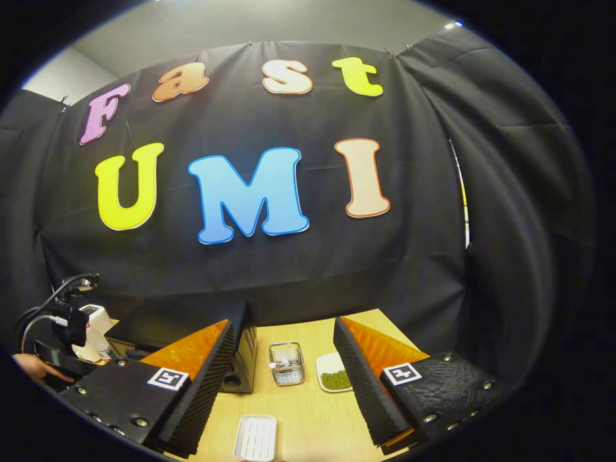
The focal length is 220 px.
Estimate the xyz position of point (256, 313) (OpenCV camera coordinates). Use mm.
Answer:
(-161, 305, 627)

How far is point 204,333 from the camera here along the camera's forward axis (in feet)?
0.355

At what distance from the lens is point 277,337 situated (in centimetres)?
56.9

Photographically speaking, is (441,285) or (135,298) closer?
(135,298)

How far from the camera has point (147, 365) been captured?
0.055 meters

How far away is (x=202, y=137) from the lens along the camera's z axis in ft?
1.773

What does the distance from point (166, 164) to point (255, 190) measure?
12.28 inches

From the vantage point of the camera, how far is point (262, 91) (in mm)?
556

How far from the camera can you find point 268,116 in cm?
57.2

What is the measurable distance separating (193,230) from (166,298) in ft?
0.964

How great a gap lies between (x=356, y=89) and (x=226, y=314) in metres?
0.918

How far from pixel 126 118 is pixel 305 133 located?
69.7cm

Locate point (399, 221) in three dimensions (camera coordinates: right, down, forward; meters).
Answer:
(0.312, -0.037, 0.675)

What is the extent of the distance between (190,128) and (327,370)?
2.866ft

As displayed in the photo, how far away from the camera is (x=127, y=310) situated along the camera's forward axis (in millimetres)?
523

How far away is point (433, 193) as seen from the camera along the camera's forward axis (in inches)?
26.56

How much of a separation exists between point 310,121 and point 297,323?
29.44 inches

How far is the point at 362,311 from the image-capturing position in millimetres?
688

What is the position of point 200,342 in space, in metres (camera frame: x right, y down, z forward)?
(-0.060, 0.075, 0.097)
